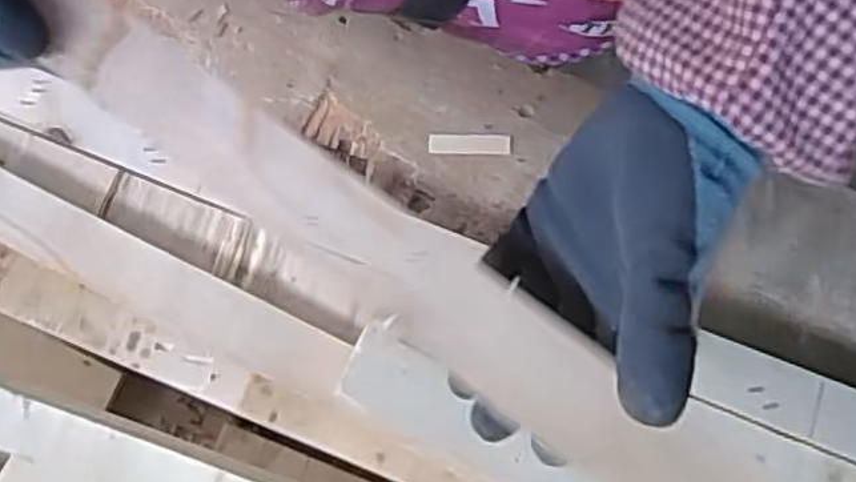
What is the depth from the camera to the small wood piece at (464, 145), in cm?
54.7
